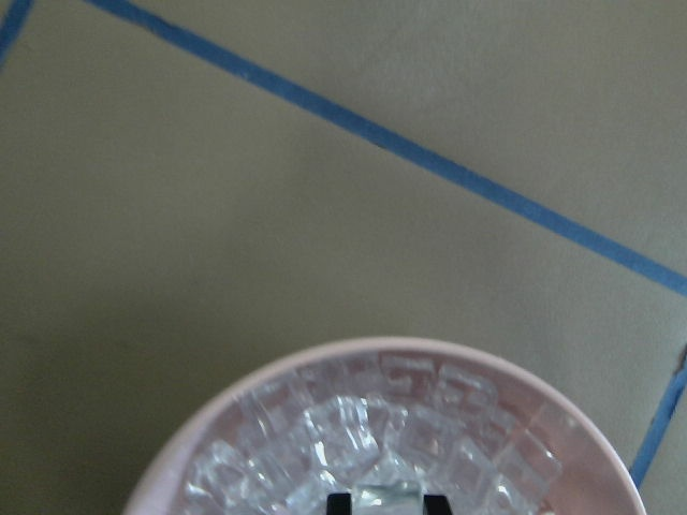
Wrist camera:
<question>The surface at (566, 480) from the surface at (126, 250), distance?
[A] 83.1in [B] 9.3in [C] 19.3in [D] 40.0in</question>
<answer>B</answer>
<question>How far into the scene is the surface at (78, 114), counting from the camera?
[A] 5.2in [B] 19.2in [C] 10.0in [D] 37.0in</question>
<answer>C</answer>
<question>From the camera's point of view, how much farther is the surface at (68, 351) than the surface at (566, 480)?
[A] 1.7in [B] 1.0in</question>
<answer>A</answer>
